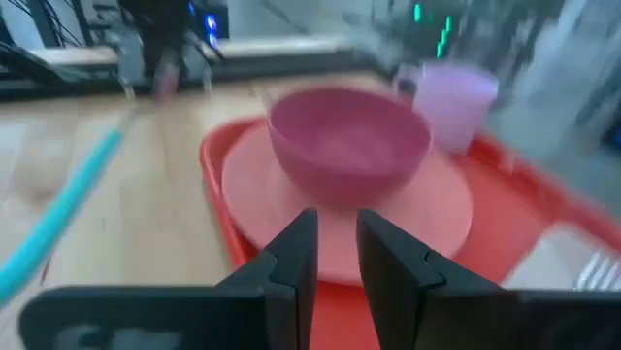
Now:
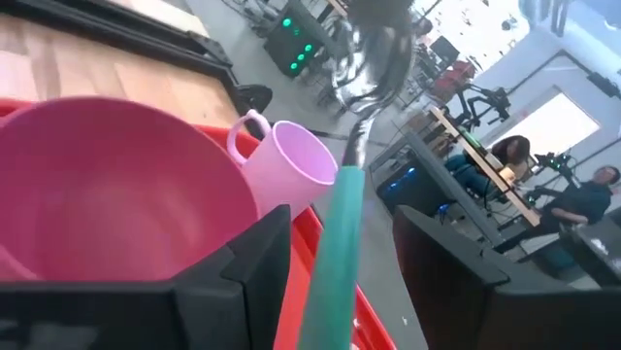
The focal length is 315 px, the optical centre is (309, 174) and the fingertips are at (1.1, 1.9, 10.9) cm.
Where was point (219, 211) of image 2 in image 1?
[399, 135]
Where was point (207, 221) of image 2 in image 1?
[393, 145]
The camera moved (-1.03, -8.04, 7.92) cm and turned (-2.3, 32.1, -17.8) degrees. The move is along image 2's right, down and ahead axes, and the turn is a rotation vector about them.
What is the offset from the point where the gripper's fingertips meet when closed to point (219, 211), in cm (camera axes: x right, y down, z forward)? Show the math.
Same point in image 1: (399, 135)
Lens distortion: small
With the camera's turn undone = (399, 135) rotated by (2.3, -32.1, 17.8) degrees = (231, 124)
Disparity in y = 124 - 211 = -87 px
Pixels from centre = 124 - 174 = -50 px
Depth = (focal length * move down - pixels from centre * move ahead) / disparity = (315 * (-8.04) - (-50) * 7.92) / (-87) = (-2532.6 - (-396)) / (-87) = -2136.6 / (-87) = 24.6 cm
Right of the camera = (x - centre x) * depth / focal length = (219 - 309) * 24.6 / 315 = -7.0 cm
Down from the camera = (y - centre y) * depth / focal length = (211 - 174) * 24.6 / 315 = 2.9 cm
Offset = (right, down, depth) - fingertips = (-7.0, 2.9, 24.6) - (1.1, 1.9, 10.9) = (-8.1, 1.0, 13.7) cm
Between the fingers? no
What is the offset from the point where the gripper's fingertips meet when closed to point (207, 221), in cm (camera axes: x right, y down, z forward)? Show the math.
Same point in image 1: (393, 145)
Lens distortion: small
With the camera's turn undone = (393, 145) rotated by (2.3, -32.1, 17.8) degrees = (222, 131)
Disparity in y = 131 - 221 = -90 px
Pixels from centre = 131 - 174 = -43 px
Depth = (focal length * move down - pixels from centre * move ahead) / disparity = (315 * (-8.04) - (-43) * 7.92) / (-90) = (-2532.6 - (-340.56)) / (-90) = -2192.04 / (-90) = 24.4 cm
Right of the camera = (x - centre x) * depth / focal length = (207 - 309) * 24.4 / 315 = -7.9 cm
Down from the camera = (y - centre y) * depth / focal length = (221 - 174) * 24.4 / 315 = 3.6 cm
Offset = (right, down, depth) - fingertips = (-7.9, 3.6, 24.4) - (1.1, 1.9, 10.9) = (-9.0, 1.7, 13.5) cm
Between the fingers? no
